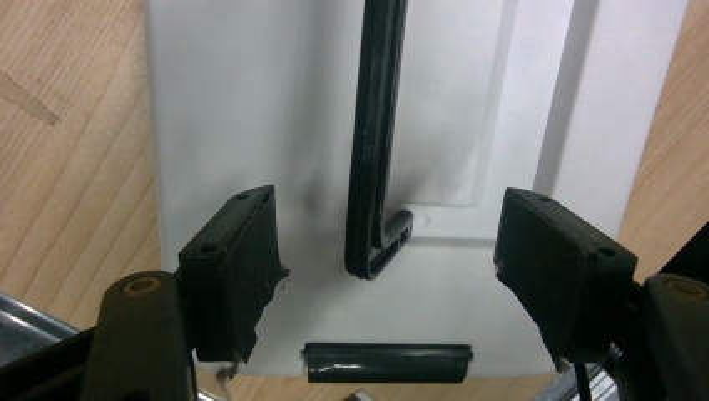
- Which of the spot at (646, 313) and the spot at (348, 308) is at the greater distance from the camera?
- Given the spot at (646, 313) and the spot at (348, 308), the farther one from the lens is the spot at (348, 308).
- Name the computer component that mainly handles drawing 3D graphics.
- The graphics card (GPU)
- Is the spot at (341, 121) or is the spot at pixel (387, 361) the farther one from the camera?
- Between the spot at (341, 121) and the spot at pixel (387, 361), the object deeper in the scene is the spot at pixel (387, 361).
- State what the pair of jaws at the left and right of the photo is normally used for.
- They are used for gripping and holding objects.
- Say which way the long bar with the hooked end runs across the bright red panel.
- The panel is white, not red, and the bar runs roughly up and down across it.
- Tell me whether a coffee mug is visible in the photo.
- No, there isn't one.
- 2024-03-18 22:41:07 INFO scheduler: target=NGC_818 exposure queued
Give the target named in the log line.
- NGC_818
